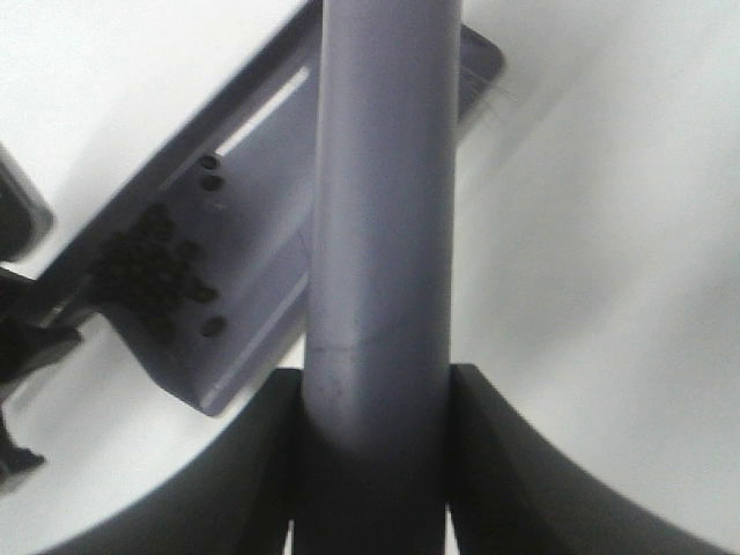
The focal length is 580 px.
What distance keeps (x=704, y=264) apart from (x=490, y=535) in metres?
0.21

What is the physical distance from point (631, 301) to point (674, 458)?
0.07 m

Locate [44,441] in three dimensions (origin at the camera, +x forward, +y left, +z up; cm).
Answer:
(33.8, 18.9, -10.6)

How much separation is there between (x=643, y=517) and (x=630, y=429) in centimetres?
20.6

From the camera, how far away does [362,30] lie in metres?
0.10

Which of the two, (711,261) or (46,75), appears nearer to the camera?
(711,261)

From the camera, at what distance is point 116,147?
32.7 centimetres

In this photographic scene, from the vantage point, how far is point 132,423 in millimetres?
322

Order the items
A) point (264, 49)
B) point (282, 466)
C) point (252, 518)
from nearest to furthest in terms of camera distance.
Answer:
point (252, 518) → point (282, 466) → point (264, 49)

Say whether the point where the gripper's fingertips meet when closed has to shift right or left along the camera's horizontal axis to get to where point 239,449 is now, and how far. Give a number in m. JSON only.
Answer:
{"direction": "left", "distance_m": 0.019}

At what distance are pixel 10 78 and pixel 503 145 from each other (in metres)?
0.29

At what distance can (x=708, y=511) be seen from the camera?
24.5 centimetres

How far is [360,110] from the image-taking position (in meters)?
0.10

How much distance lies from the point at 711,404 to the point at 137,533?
0.25m

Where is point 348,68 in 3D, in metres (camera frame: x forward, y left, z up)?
(0.104, 0.004, 0.034)

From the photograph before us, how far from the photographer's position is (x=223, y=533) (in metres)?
0.06

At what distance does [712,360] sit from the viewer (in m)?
0.24

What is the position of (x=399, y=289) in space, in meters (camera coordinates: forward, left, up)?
(0.097, -0.005, -0.005)

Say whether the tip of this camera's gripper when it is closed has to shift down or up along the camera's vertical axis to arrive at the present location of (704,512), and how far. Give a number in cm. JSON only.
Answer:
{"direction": "down", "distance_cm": 7.6}

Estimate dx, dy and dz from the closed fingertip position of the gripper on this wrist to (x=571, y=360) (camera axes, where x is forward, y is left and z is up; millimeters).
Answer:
(139, -90, -15)

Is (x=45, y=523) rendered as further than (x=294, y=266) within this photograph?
Yes

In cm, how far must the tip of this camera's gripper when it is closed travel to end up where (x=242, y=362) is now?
19.5

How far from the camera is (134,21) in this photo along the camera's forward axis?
0.32 meters

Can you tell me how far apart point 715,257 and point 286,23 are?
22.6cm

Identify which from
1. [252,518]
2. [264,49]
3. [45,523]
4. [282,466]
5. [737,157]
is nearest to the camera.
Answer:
[252,518]

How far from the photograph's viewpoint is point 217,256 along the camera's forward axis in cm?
30.6

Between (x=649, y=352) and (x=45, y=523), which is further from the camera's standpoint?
(x=45, y=523)
